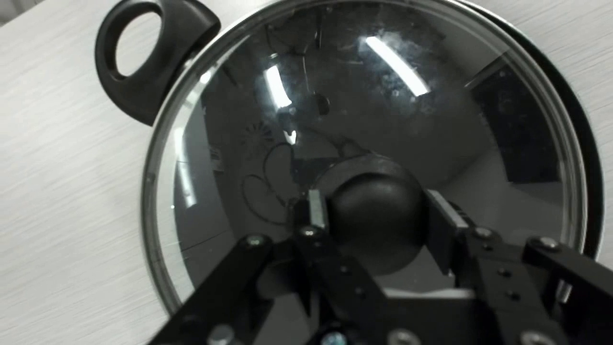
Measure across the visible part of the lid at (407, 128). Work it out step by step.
Actual size: about 24.4 cm
Edges: (145, 168), (562, 105)
Apparent size = sqrt((562 - 145)^2 + (168 - 105)^2) = 422 px
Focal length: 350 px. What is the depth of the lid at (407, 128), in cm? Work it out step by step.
Distance from the camera = focal length * actual size / apparent size = 350 * 24.4 / 422 = 20.2 cm
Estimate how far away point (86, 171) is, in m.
0.350
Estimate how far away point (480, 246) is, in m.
0.118
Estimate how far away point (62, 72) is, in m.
0.343
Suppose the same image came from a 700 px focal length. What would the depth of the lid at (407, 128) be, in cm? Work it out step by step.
Distance from the camera = focal length * actual size / apparent size = 700 * 24.4 / 422 = 40.5 cm
